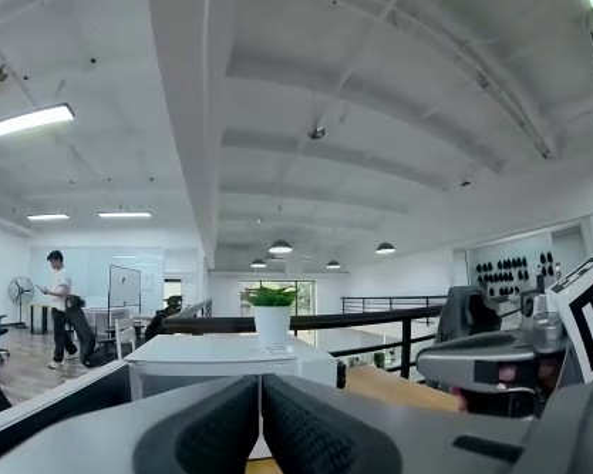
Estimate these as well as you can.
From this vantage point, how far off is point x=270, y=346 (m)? 0.486 meters
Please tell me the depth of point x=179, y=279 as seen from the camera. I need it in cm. 551.7 centimeters
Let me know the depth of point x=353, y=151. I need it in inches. 173.4 inches
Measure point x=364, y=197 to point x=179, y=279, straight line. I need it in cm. 598.8 centimeters
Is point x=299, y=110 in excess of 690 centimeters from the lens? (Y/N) N
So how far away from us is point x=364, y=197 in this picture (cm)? 653.0 centimeters
